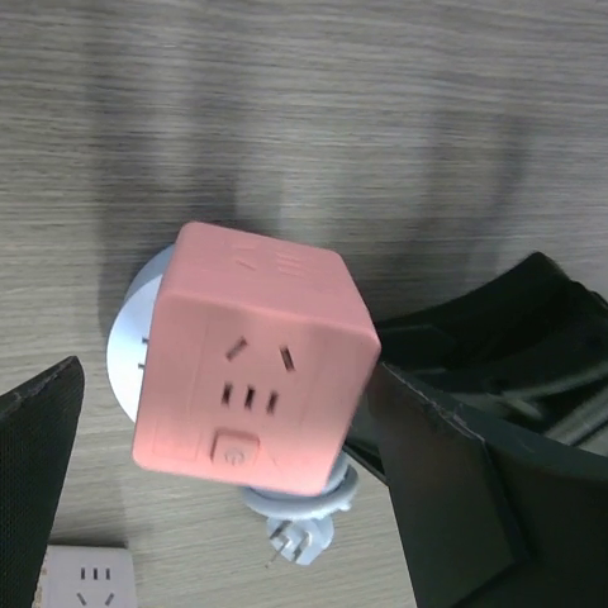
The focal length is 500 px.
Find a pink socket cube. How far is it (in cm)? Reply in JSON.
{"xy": [264, 347], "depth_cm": 12.7}
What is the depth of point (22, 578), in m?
0.104
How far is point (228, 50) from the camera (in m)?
0.191
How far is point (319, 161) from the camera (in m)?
0.219
